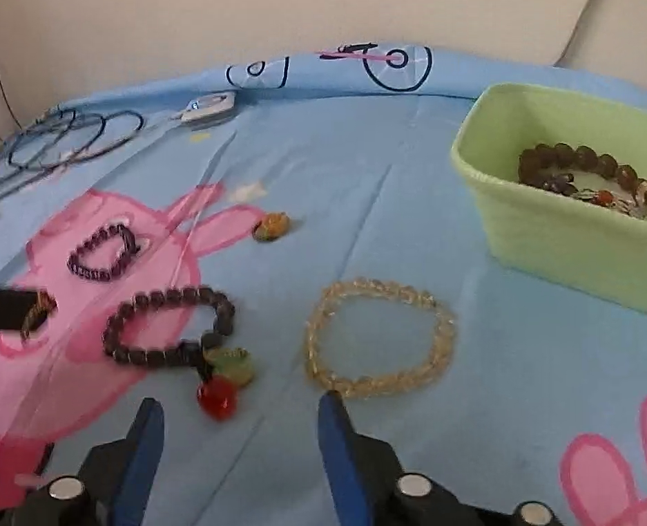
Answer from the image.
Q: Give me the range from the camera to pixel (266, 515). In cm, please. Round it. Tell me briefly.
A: From the lens, pixel (266, 515) is about 12cm away.
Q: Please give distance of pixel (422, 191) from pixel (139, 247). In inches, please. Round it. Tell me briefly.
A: Measured point to point, pixel (422, 191) and pixel (139, 247) are 7in apart.
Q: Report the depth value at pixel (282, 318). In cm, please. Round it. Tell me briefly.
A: The distance between the lens and pixel (282, 318) is 19cm.
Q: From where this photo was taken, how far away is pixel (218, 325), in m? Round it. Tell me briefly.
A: Relative to the camera, pixel (218, 325) sits at a depth of 0.19m.
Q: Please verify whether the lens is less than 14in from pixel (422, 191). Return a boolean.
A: true
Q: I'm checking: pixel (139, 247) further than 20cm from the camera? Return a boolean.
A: true
